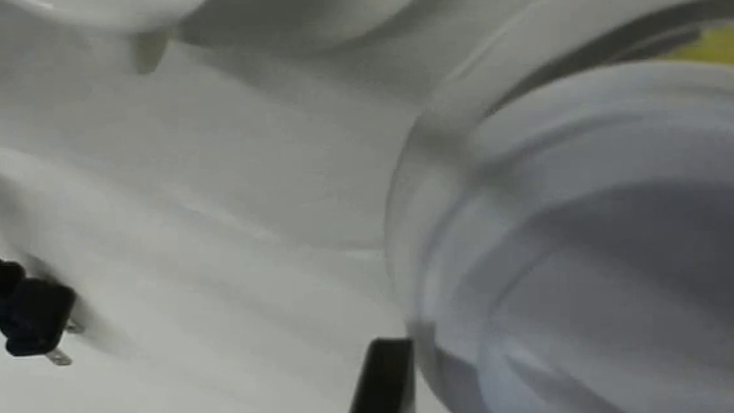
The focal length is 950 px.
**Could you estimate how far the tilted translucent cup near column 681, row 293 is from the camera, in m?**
0.15 meters

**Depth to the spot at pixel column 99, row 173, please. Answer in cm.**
28 centimeters

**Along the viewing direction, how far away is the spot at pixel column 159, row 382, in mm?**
366 millimeters

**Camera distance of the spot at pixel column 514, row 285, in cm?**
16 centimeters

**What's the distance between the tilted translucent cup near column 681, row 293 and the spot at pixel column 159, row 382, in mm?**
259 millimeters

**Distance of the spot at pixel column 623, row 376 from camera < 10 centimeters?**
No

